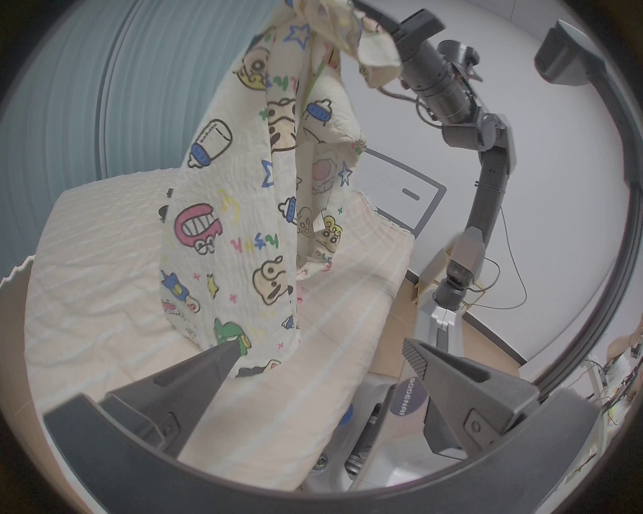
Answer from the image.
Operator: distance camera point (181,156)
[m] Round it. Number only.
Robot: 1.00
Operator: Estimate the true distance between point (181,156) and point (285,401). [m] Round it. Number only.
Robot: 1.64
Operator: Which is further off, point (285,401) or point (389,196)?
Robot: point (389,196)
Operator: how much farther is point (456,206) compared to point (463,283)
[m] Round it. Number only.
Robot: 0.73
